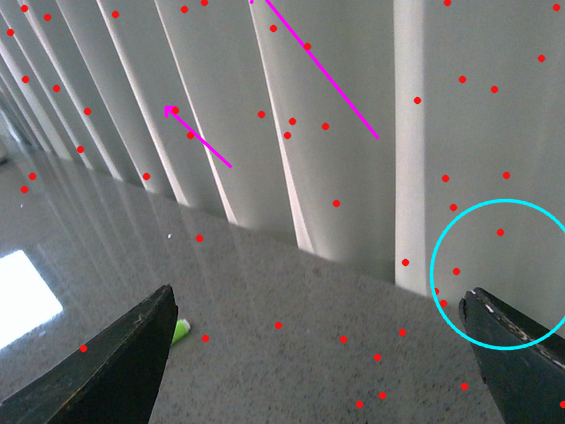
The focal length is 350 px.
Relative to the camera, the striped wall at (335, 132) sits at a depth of 35.9 cm.
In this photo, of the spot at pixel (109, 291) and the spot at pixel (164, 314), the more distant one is the spot at pixel (109, 291).
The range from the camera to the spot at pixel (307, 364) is 31.6 cm.
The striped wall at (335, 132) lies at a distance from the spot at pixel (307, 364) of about 22.6 cm.
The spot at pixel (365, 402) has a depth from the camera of 27.6 cm.
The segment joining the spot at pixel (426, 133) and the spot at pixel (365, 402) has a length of 21.1 cm.
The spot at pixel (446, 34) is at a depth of 21.7 cm.
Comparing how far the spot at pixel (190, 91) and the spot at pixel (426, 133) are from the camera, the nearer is the spot at pixel (426, 133).
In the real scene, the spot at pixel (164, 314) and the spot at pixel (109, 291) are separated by 44.0 cm, point to point.
